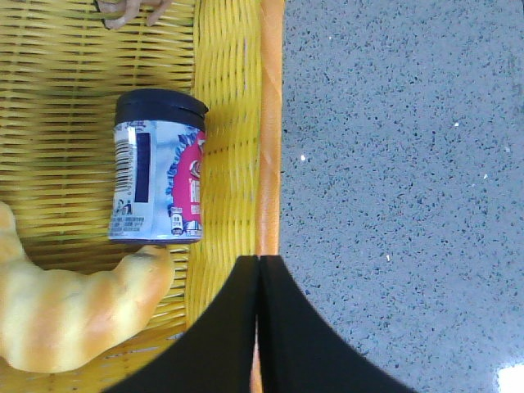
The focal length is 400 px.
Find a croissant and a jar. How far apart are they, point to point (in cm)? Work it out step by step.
Croissant: pixel (74, 307), depth ≈ 19.6 cm
Jar: pixel (157, 175), depth ≈ 20.4 cm
Offset in the image plane ≈ 7.4 cm
Depth offset = 20.4 − 19.6 = 0.8 cm
Distance = √(offset in the image plane² + depth offset²) = √(7.4² + 0.8²) = 7.4 cm
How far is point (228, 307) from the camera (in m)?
0.083
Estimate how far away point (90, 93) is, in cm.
24.4
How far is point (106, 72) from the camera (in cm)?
24.8
